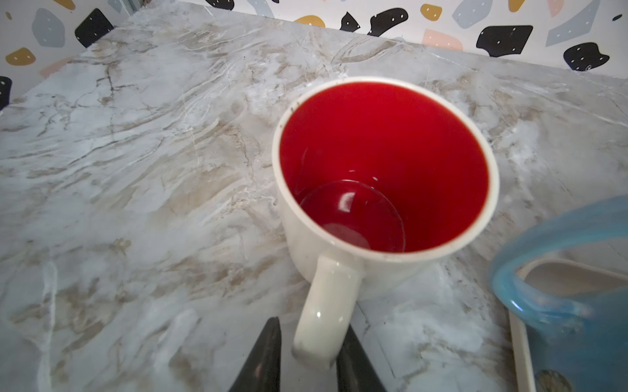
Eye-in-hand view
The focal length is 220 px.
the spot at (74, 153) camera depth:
18.2 centimeters
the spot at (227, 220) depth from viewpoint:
15.7 centimeters
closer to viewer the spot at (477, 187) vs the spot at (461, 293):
the spot at (477, 187)
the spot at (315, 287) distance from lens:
7.0 centimeters
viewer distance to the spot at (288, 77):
23.7 centimeters
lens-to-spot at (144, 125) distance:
19.8 centimeters
